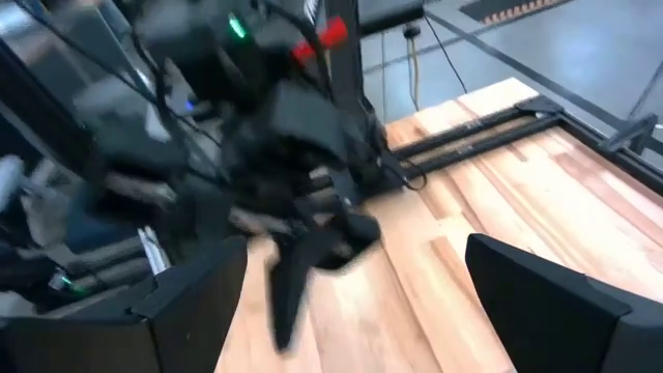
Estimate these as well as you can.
### The spot at pixel [274, 185] or the spot at pixel [396, 60]: which one is farther away from the camera?
The spot at pixel [396, 60] is more distant.

### I'd like to know which is nearer the camera: the spot at pixel [659, 58] or the spot at pixel [138, 197].
The spot at pixel [138, 197], it seems.

### Let me know the depth of the spot at pixel [427, 76]. Round it.
Its depth is about 2.5 metres.

